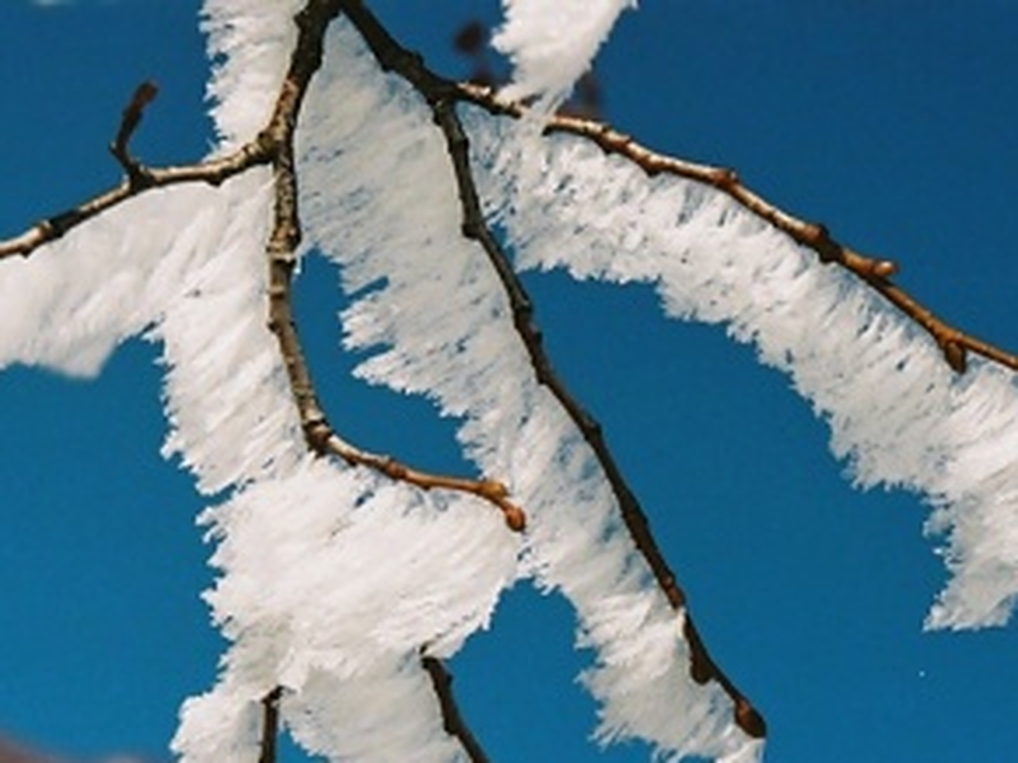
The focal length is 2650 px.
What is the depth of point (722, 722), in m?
0.381
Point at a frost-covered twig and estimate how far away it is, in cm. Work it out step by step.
Location: (578, 411)
Edge pixels: (369, 33), (746, 733)
Size in pixels = √((746 − 369)² + (733 − 33)²) = 795 px
Actual size ≈ 11.3 cm
Distance = focal length × actual size ÷ size in pixels = 2650 × 11.3 ÷ 795 = 37.7 cm
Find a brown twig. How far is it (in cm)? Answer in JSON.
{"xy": [862, 271], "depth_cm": 37.8}
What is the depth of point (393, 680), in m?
0.348
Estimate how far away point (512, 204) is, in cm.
39.4
